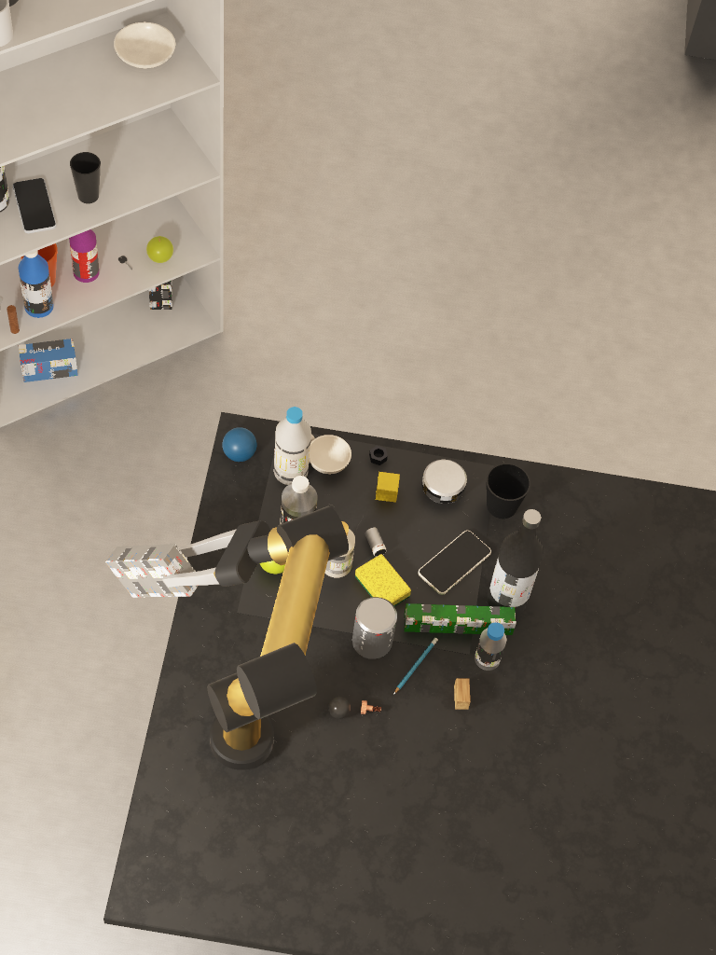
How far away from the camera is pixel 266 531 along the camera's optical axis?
2.89 metres

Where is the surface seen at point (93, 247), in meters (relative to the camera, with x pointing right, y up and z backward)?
(-0.626, 0.544, -3.946)

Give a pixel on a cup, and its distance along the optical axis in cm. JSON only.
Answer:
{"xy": [506, 489], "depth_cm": 324.3}

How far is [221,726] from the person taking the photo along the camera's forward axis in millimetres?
2917

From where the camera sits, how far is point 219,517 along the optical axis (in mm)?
3186

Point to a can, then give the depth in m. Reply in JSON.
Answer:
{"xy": [374, 628], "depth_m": 2.956}

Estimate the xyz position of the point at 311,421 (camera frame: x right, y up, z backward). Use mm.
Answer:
(-117, 143, -4228)

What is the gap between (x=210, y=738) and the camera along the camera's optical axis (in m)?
2.91

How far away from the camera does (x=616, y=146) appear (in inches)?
189.58

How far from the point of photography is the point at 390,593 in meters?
3.09

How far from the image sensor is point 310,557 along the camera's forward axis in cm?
269.3

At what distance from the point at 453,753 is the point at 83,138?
177.0 centimetres

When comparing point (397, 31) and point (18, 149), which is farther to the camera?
point (397, 31)

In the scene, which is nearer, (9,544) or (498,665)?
(498,665)

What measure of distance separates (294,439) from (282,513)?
139 millimetres

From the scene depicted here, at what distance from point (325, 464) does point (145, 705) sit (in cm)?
85.9

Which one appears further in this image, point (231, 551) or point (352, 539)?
point (352, 539)

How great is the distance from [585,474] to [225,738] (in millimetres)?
913

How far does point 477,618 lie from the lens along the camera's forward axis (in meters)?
3.05
